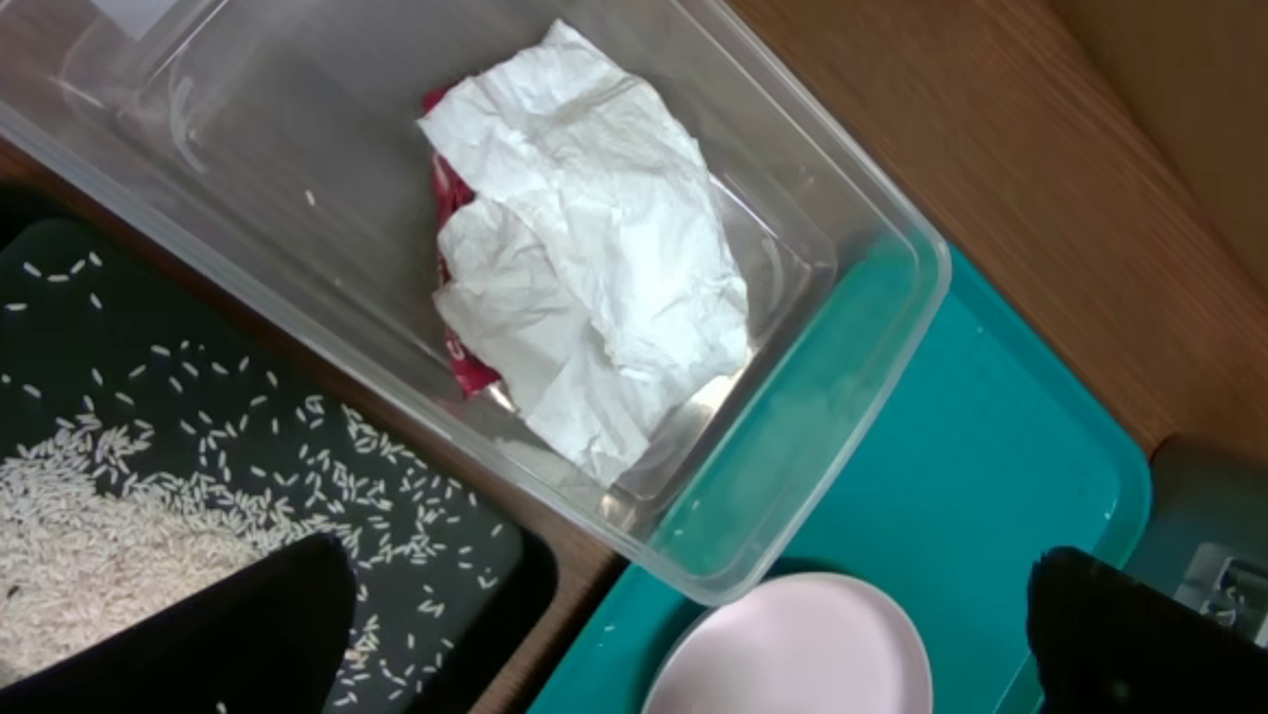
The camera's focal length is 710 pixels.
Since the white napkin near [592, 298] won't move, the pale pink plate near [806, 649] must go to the left in the image to meet it.
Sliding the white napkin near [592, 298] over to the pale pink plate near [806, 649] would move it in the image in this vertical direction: down.
